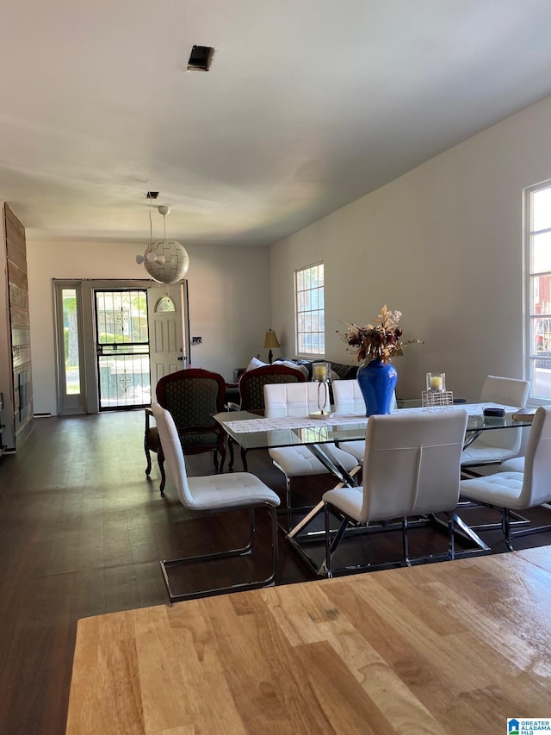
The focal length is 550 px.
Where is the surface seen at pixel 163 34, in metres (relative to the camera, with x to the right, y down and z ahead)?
(-0.58, -1.72, 2.87)

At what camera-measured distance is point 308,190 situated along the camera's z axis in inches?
245

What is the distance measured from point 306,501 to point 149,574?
1.52 meters

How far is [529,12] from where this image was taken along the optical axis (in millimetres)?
2758

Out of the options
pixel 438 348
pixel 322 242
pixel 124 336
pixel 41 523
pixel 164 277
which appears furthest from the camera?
pixel 124 336

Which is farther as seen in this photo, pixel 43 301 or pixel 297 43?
pixel 43 301

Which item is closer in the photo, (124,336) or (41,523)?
(41,523)

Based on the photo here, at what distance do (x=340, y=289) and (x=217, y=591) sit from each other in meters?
5.16

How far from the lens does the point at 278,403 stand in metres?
3.91

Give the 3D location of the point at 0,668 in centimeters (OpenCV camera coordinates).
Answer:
(-106, 116, 213)

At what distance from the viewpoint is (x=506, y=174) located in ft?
13.9

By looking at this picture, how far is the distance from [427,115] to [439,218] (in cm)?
119

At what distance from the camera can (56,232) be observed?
27.1 feet

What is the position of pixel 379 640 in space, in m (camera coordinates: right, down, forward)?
(0.14, 0.37, 0.75)

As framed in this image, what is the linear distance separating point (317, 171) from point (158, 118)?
1.91 meters

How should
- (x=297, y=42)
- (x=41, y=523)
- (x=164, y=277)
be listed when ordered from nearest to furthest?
1. (x=297, y=42)
2. (x=41, y=523)
3. (x=164, y=277)

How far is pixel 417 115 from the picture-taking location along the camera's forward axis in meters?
4.08

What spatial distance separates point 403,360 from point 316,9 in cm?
376

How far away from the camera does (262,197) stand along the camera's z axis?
21.2 feet

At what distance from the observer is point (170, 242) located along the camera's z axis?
20.7 ft

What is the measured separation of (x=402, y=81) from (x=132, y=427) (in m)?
5.75

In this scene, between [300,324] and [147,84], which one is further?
[300,324]

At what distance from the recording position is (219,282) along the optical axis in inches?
392
